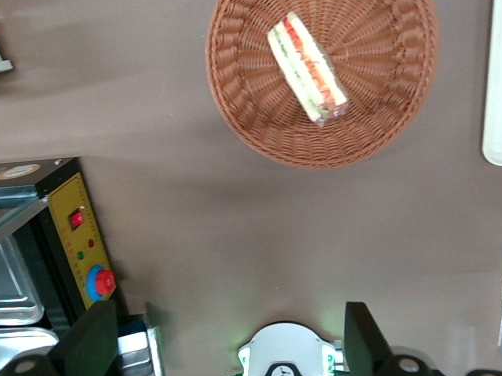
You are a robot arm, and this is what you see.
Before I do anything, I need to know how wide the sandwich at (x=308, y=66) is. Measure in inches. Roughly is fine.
The sandwich at (x=308, y=66): about 2 inches.
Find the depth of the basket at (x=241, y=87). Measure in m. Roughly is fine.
0.55 meters.
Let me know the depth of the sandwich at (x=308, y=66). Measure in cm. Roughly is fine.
Roughly 47 centimeters.
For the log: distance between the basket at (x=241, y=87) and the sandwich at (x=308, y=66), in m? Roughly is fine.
~0.12 meters
